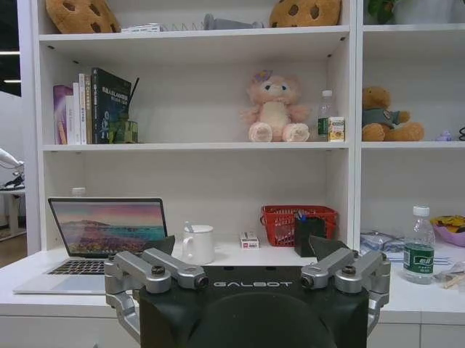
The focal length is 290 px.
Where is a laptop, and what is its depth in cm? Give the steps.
Location: (99, 228)
Edges: (93, 293), (94, 197)
Size in pixels = √((94 - 93)² + (293 - 197)²) = 96 px
Physical size ≈ 23.7 cm
Depth = focal length · physical size / size in pixels = 290 · 23.7 / 96 = 71.6 cm
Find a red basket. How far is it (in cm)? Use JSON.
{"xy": [277, 219], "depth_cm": 94.3}
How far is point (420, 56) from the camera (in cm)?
102.9
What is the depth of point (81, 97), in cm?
94.6
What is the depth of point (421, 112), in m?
1.074
